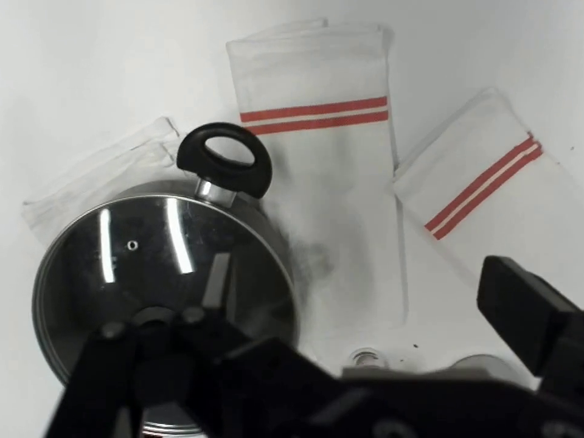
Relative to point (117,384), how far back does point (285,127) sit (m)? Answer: 0.376 m.
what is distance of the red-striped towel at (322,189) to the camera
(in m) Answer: 0.486 m.
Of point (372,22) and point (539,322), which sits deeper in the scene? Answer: Point (372,22).
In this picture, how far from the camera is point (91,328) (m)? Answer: 0.401 m.
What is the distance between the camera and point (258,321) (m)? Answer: 0.401 m.
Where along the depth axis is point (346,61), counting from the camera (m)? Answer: 0.447 m.
